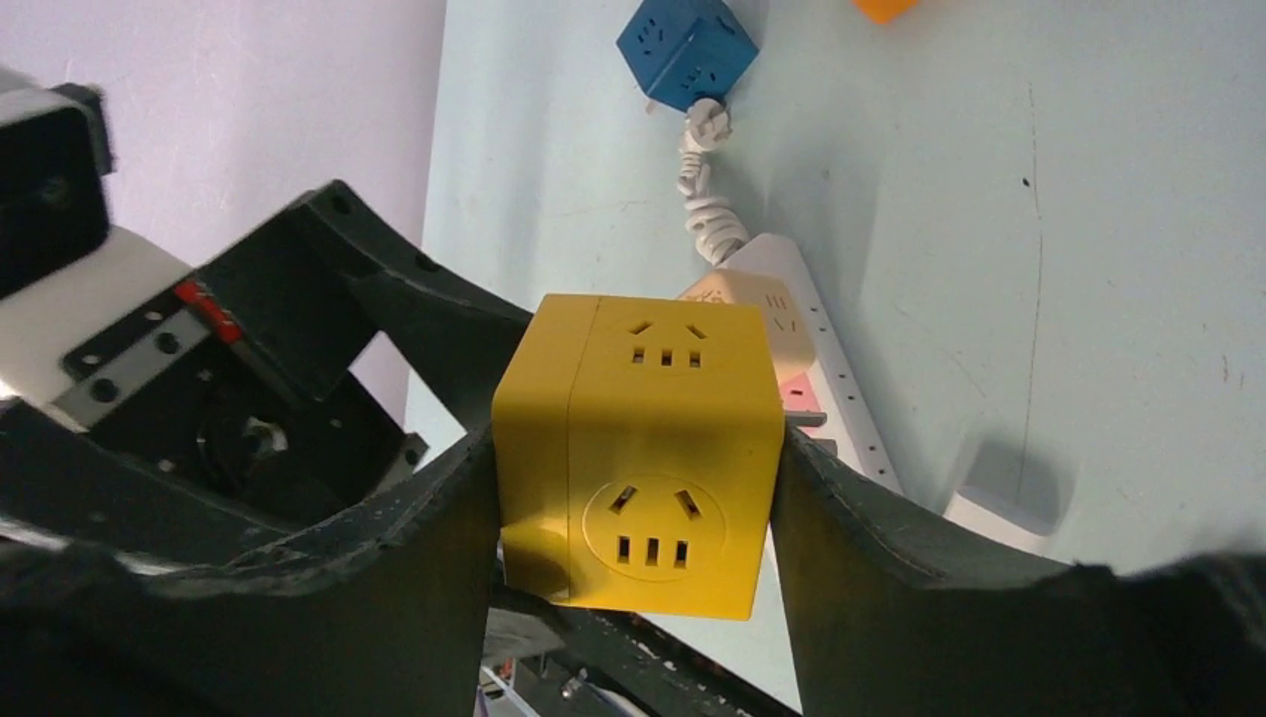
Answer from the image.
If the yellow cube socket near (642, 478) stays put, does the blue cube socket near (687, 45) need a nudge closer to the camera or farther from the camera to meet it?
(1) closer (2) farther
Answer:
(1)
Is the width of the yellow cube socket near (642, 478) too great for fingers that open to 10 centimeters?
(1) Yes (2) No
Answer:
(2)
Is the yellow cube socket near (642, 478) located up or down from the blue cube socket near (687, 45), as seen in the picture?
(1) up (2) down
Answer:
(2)
